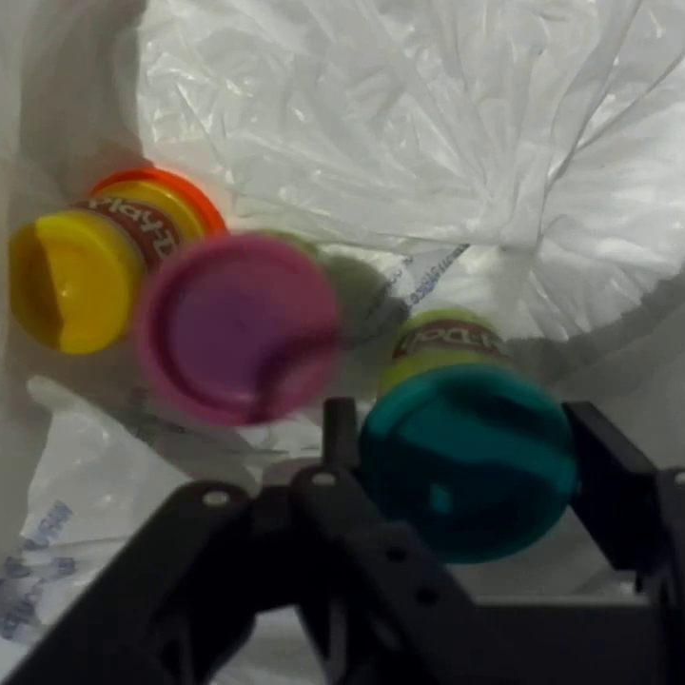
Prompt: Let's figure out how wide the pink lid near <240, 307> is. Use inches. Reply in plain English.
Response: The real width of the pink lid near <240, 307> is roughly 1.9 inches.

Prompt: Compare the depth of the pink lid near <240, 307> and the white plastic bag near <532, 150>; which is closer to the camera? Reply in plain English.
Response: Between the pink lid near <240, 307> and the white plastic bag near <532, 150>, the one that comes first in depth is the pink lid.

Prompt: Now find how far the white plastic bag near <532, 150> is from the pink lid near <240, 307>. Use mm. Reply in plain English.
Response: As the crow flies, the pink lid near <240, 307> to the white plastic bag near <532, 150> is 95 millimetres.

